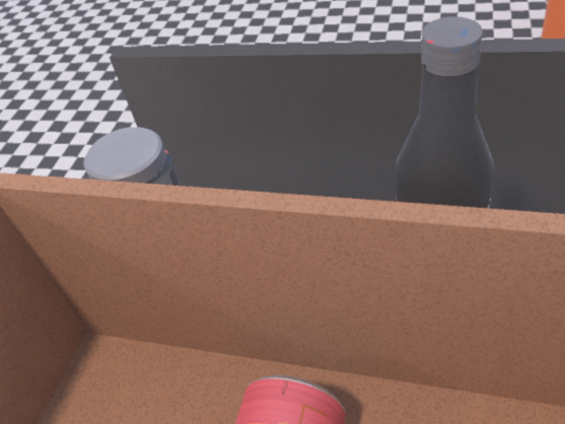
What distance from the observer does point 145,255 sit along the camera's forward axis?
38.5 centimetres

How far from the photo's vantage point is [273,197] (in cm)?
32.8

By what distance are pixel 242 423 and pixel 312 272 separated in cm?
9.9

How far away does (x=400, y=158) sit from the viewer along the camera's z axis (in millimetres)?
369

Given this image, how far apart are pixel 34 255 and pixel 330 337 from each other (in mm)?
214

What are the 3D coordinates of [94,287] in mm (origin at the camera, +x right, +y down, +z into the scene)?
(-136, 55, 433)

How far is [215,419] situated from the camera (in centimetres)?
42.2

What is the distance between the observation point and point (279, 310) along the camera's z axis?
393 mm

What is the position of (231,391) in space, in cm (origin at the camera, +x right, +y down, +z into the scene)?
(-3.7, 13.1, 43.6)

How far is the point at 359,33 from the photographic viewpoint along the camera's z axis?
6.697ft

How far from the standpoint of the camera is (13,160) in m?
1.827

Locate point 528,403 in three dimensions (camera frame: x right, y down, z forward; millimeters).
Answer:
(164, 127, 397)

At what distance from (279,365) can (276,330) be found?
46 millimetres

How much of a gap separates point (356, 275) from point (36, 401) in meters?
0.262

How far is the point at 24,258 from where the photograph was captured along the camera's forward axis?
41.3cm

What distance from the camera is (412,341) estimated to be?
1.248ft
